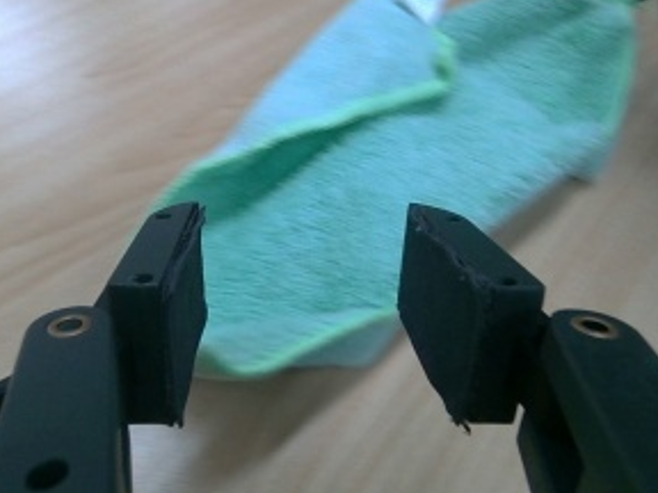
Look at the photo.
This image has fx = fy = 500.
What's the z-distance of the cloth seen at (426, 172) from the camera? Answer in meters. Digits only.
0.203
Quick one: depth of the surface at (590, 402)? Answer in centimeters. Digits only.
6.4
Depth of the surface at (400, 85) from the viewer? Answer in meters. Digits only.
0.219
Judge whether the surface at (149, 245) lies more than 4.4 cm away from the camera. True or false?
true
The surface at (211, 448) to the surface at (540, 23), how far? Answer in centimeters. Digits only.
24.3
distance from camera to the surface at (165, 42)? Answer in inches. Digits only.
9.3
